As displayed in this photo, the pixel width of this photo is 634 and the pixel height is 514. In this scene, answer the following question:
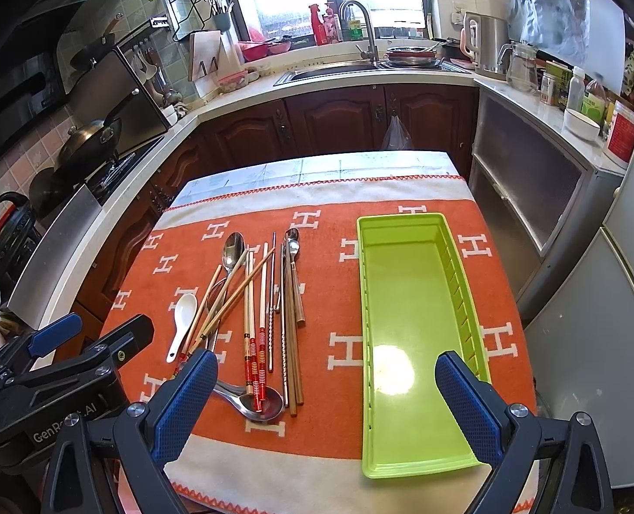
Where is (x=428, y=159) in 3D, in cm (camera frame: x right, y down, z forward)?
(23.6, -21.3, 51.7)

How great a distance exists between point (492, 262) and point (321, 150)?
2.969 ft

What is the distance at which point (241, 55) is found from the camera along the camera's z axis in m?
1.199

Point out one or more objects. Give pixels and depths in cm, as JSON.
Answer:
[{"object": "green tray", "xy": [405, 464], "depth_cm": 18.1}]

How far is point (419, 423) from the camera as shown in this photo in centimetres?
20.7

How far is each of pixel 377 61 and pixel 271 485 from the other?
1.592 metres

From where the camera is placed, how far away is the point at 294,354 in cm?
27.6

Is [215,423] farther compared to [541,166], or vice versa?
[541,166]

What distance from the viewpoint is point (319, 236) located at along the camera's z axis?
0.405 m

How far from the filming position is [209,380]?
96 millimetres

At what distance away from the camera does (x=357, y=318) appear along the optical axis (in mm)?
300

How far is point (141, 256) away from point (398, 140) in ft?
3.246

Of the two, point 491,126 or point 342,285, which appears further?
point 491,126

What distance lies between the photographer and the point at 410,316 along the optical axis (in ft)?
0.944

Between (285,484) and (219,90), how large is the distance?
60.28 inches

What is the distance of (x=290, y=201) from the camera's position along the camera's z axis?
0.484 meters

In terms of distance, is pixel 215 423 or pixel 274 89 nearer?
pixel 215 423

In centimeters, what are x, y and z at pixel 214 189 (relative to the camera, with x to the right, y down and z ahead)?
(-24.2, -16.4, 59.3)
